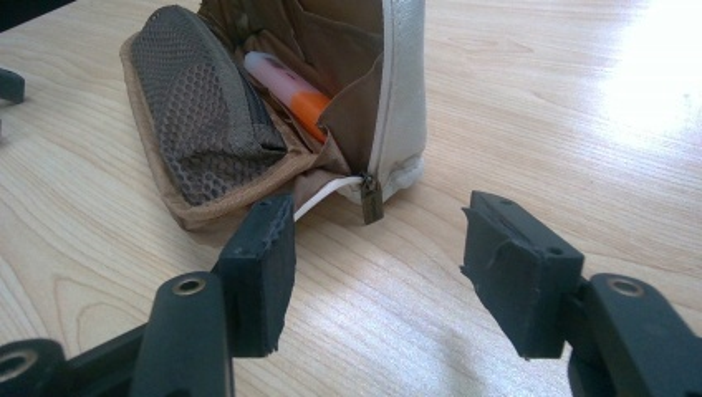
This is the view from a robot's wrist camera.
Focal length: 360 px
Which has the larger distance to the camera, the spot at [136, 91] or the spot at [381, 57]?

the spot at [136, 91]

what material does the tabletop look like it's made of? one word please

wood

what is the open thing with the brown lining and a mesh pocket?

it's a zippered pouch, like a pencil case.

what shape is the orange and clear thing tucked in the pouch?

a long, thin cylinder

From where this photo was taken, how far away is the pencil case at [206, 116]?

about 14.5 cm

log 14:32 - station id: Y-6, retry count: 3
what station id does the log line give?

the station id in the log is Y-6.

